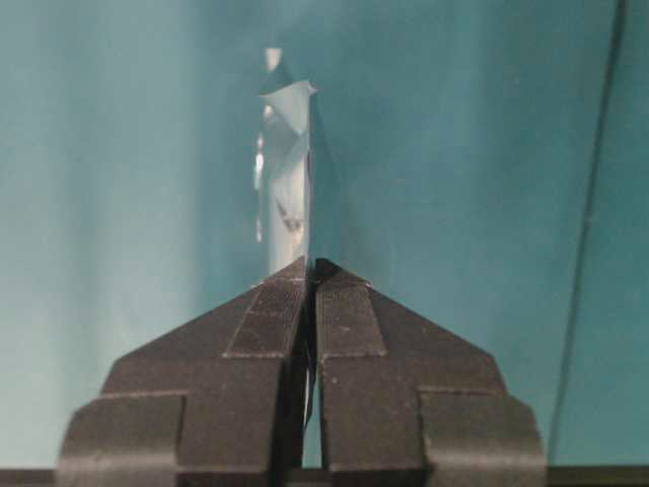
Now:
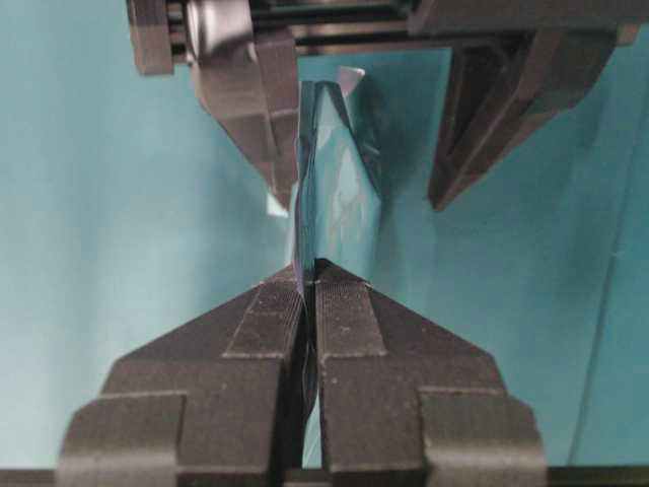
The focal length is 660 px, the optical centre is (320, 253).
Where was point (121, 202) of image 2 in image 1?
[125, 195]
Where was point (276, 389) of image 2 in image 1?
on the gripper
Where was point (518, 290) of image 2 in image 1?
[498, 260]
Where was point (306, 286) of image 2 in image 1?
on the gripper
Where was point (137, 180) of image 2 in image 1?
[138, 173]
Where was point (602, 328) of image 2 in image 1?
[580, 292]
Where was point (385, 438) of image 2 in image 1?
on the gripper
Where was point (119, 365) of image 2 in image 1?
on the gripper
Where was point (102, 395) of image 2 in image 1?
on the gripper
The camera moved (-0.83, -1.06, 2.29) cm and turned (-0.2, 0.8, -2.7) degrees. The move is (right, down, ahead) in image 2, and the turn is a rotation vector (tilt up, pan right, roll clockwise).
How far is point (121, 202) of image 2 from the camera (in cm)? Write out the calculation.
Same point in image 1: (125, 195)
Lens distortion: small
With the camera's turn undone = (125, 195) rotated by (0.2, -0.8, 2.7) degrees = (118, 183)
Shift in y = 183 − 202 = -19 px
Pixels from centre = 183 − 253 = -70 px
Depth = (focal length × move down − pixels from centre × move ahead) / shift = (660 × (-1.06) − (-70) × 2.29) / (-19) = (-699.6 − (-160.3)) / (-19) = -539.3 / (-19) = 28.4 cm
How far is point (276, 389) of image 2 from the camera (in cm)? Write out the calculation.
Same point in image 1: it moves with the camera, so can't triangulate
Depth by eye ≈ 8.8 cm
